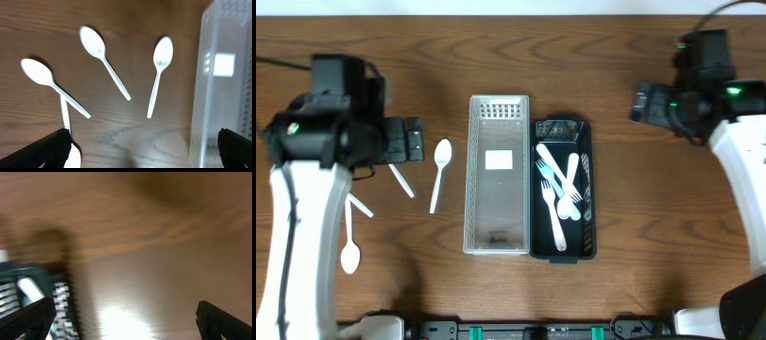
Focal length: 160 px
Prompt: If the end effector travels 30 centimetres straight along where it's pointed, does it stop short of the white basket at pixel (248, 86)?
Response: nope

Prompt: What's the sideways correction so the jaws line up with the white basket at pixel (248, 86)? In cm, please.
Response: Around 22 centimetres to the right.

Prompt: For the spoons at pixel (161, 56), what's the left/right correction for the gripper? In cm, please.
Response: For the spoons at pixel (161, 56): 4 centimetres to the right.

